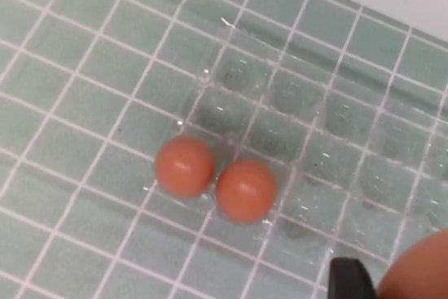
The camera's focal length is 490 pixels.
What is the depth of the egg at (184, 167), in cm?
34.3
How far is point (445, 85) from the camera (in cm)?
43.9
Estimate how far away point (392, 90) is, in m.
0.430
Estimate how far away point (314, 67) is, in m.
0.427
